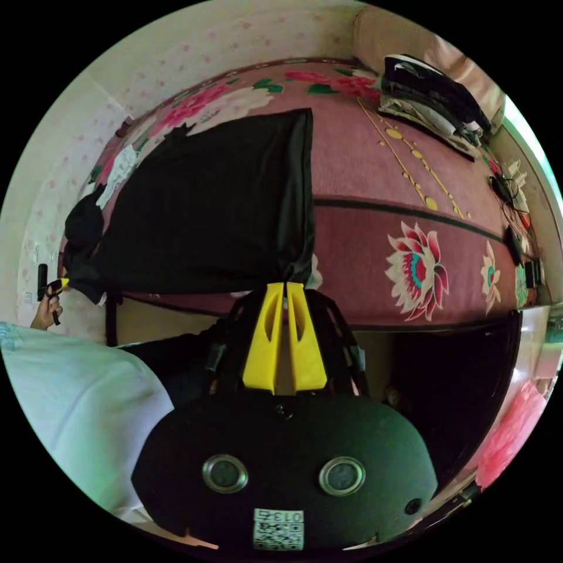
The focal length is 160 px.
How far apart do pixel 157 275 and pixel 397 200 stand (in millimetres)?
540

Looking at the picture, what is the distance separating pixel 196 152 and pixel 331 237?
0.482 metres

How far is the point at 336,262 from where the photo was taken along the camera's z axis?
261mm

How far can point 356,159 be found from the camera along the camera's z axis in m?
0.275

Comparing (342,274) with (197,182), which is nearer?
(342,274)

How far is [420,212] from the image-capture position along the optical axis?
0.786 feet

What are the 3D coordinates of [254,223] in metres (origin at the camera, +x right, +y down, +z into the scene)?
(-0.053, -0.118, 0.289)

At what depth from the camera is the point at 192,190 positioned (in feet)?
1.078

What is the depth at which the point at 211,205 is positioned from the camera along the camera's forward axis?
1.023 ft

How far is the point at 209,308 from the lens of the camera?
1.007 ft

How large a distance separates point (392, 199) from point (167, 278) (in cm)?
49.7

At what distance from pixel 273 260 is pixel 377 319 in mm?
205

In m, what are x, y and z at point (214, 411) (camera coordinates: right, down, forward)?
(-0.023, 0.043, 0.044)

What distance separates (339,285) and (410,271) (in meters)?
0.135

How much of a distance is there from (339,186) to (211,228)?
10.50 inches

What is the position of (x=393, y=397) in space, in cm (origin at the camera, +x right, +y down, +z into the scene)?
(65.8, 65.4, 71.4)

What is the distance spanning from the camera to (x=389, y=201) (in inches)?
9.95

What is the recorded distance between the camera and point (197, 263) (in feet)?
0.993

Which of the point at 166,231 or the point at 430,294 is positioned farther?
the point at 166,231

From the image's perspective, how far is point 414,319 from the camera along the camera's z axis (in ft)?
0.785

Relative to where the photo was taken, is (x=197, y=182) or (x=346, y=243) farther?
(x=197, y=182)
